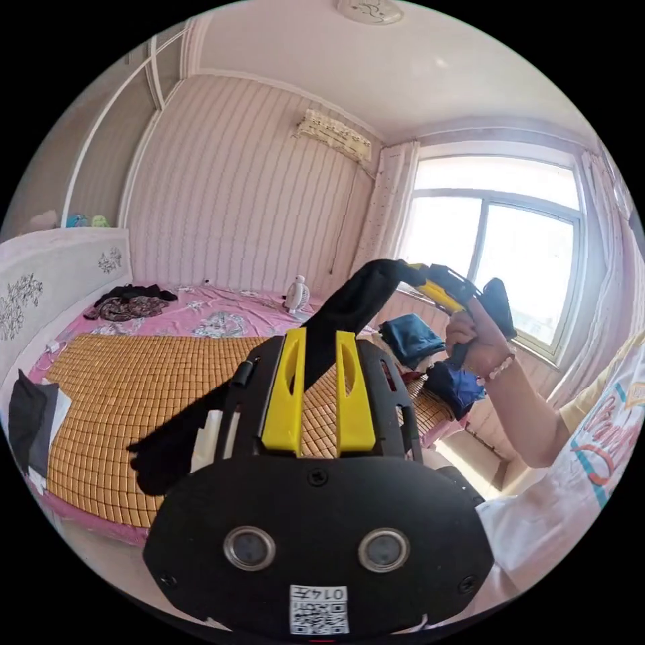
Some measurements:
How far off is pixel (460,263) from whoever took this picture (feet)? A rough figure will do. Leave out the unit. 5
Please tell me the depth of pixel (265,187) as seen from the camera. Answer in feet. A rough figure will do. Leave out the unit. 5
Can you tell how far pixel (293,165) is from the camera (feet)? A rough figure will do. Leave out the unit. 5
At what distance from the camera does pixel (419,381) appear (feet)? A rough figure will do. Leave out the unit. 3
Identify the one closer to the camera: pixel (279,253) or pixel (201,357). pixel (201,357)
